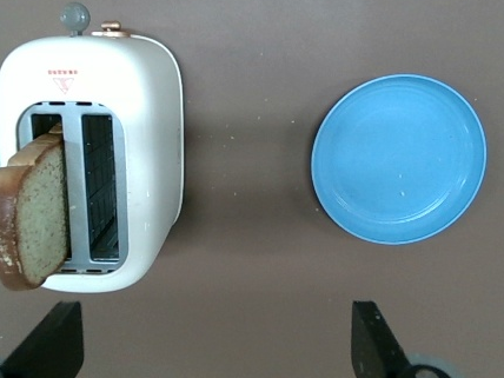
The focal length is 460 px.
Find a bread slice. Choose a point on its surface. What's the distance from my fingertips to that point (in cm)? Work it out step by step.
Where the fingertips would meet: pixel (219, 310), depth ≈ 16.4 cm
Bread slice: pixel (27, 203), depth ≈ 32.5 cm
Forward = object depth - fingertip depth = 32.5 - 16.4 = 16.1 cm
Right of the fingertips ≈ -14.7 cm
Down from the fingertips ≈ -1.6 cm
Distance = √(forward² + right² + down²) = √(16.1² + (-14.7)² + (-1.6)²) = 21.9 cm
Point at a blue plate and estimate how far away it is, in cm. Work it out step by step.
Location: (399, 153)
Opposite edges: (312, 159), (485, 159)
Size in the image = 485 - 312 = 173 px
True size ≈ 19.6 cm
Distance = focal length × true size / size in the image = 460 × 19.6 / 173 = 52.1 cm
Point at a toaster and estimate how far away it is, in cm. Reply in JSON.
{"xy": [106, 83], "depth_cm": 36.0}
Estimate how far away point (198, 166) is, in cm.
54.2
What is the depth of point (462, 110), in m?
0.508
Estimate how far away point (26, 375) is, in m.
0.114
